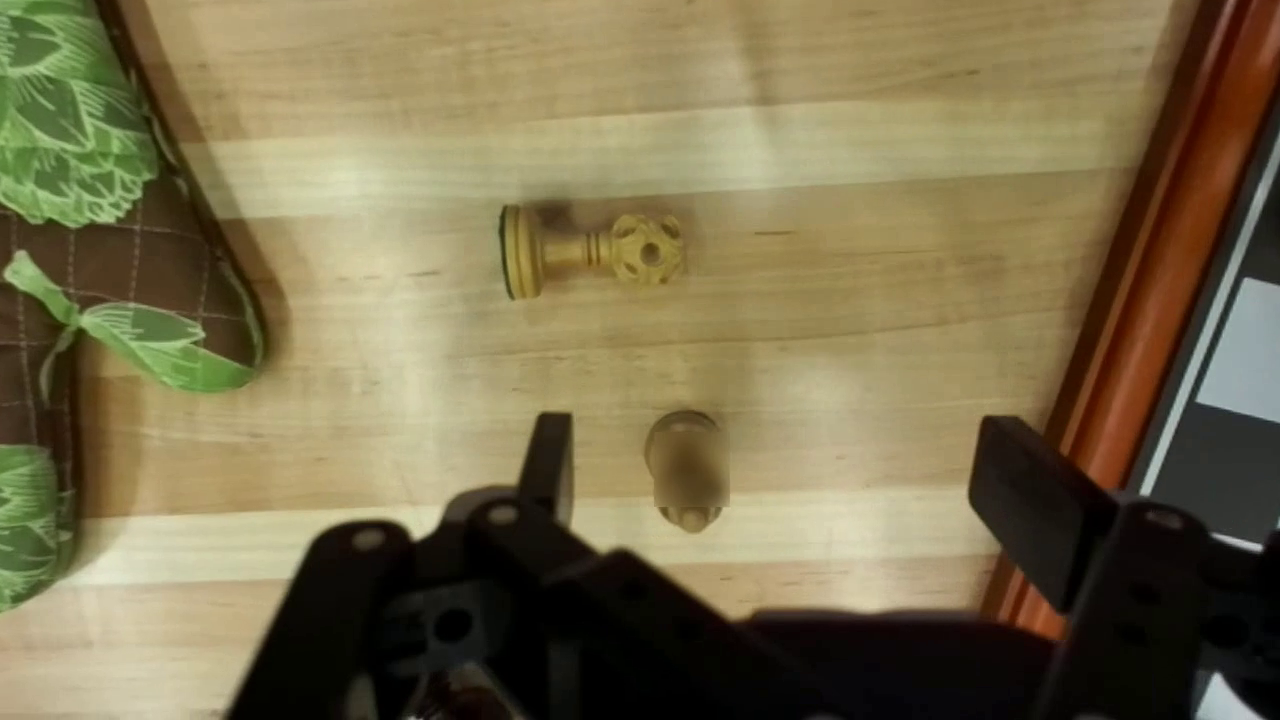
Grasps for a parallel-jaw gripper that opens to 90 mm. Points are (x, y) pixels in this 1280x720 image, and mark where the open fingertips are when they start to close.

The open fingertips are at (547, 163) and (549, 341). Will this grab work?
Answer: Yes

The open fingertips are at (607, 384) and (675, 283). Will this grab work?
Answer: No

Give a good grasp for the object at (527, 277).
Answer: [[497, 261], [697, 236]]

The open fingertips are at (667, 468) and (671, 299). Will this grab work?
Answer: No

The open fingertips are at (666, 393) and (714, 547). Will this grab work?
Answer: Yes

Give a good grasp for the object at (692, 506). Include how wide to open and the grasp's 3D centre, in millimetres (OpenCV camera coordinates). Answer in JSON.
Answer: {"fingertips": [[620, 464], [755, 454]], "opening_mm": 44, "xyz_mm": [15, 32, 237]}

